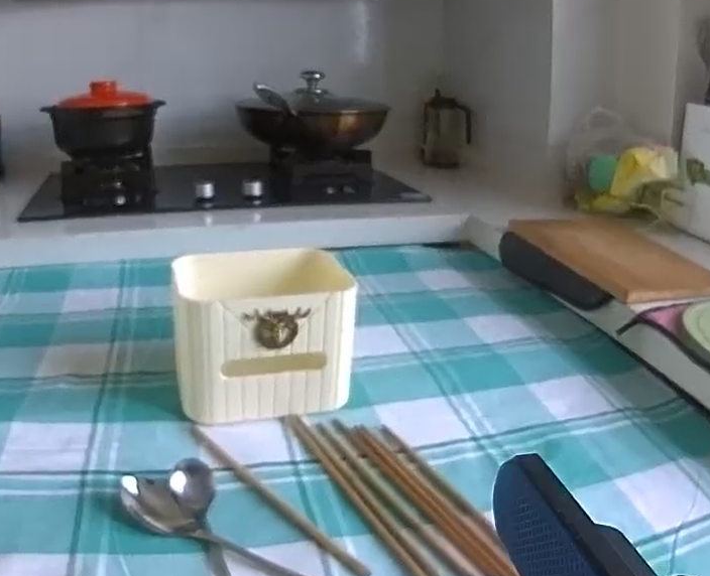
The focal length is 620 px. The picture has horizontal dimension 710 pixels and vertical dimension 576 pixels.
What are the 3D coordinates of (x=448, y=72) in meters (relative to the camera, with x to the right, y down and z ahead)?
(0.260, -0.560, 1.561)

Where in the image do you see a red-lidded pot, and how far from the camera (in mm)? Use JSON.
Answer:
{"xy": [102, 116], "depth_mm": 1047}

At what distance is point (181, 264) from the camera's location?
59.8 cm

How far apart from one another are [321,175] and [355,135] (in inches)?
4.21

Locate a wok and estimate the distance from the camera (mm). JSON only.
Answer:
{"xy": [312, 116], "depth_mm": 1122}

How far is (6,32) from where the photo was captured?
119.9 cm

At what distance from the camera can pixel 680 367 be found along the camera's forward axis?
0.626m

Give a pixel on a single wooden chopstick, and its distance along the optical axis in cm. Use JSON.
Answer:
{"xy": [284, 506], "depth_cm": 45.3}

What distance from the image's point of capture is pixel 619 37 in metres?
1.175

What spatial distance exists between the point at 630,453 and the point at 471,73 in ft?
3.706

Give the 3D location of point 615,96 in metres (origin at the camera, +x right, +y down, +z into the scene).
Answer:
(0.579, -0.402, 1.223)

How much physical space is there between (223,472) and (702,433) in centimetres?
48.5

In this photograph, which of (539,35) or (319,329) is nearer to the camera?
(319,329)

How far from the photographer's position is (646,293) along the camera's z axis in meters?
0.723

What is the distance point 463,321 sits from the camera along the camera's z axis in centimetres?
80.8

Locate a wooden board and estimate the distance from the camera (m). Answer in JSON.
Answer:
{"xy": [619, 260], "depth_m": 0.827}

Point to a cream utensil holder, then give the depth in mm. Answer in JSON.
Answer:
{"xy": [263, 335], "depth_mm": 534}

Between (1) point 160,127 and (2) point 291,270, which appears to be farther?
(1) point 160,127

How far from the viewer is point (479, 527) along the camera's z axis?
1.470 ft

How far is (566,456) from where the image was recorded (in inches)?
21.22

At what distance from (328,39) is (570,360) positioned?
3.539ft

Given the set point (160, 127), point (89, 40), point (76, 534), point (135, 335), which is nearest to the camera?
point (76, 534)
